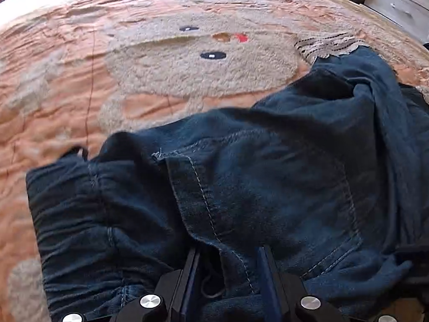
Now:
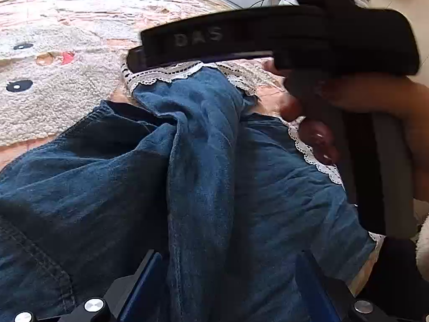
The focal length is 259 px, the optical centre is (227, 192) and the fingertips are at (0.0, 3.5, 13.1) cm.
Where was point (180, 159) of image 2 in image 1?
[383, 104]
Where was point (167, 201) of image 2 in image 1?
[382, 128]
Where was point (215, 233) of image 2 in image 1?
[413, 150]
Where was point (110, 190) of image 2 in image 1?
[359, 114]
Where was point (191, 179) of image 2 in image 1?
[390, 118]
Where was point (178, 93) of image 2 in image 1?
[350, 65]
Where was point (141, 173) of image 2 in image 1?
[369, 108]
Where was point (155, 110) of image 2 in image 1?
[343, 75]
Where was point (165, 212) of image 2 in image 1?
[380, 134]
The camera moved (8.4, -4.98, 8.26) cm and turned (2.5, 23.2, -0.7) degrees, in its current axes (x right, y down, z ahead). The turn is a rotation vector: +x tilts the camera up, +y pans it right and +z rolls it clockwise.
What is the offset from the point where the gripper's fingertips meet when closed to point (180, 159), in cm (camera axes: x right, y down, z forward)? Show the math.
Same point in image 1: (383, 104)
Lens distortion: too large to triangulate
Estimated depth ≈ 15.9 cm
Right of the camera = (x − centre x) × depth ÷ focal length = (180 − 227) × 15.9 ÷ 259 = -2.9 cm
Down from the camera = (y − centre y) × depth ÷ focal length = (159 − 192) × 15.9 ÷ 259 = -2.0 cm
From the fingertips = (right, down, depth) − fingertips = (-2.9, -2.0, 15.9) − (0.0, 3.5, 13.1) = (-2.9, -5.5, 2.8) cm
Would closing now pinch that exact spot? no
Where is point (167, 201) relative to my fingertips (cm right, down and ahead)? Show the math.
Same point in image 1: (382, 128)
Lens distortion: too large to triangulate
Estimated depth ≈ 14.4 cm
Right of the camera = (x − centre x) × depth ÷ focal length = (167 − 227) × 14.4 ÷ 259 = -3.3 cm
Down from the camera = (y − centre y) × depth ÷ focal length = (201 − 192) × 14.4 ÷ 259 = 0.5 cm
From the fingertips = (right, down, depth) − fingertips = (-3.3, 0.5, 14.4) − (0.0, 3.5, 13.1) = (-3.3, -3.0, 1.3) cm
Would closing now pinch that exact spot? no
